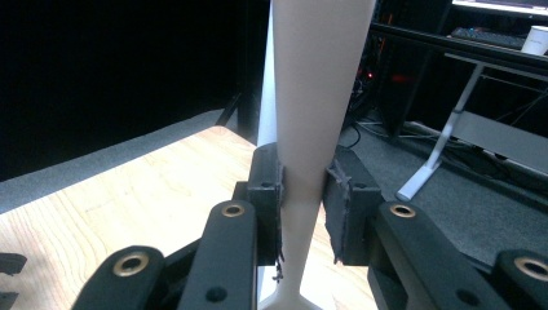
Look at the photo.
The distance from the camera to the surface at (100, 194) comes out to 0.49 m.
From where the picture was taken, the surface at (410, 133) is about 1.97 m away.
Comparing the surface at (181, 221) and the surface at (414, 158), the smaller distance from the camera belongs to the surface at (181, 221).
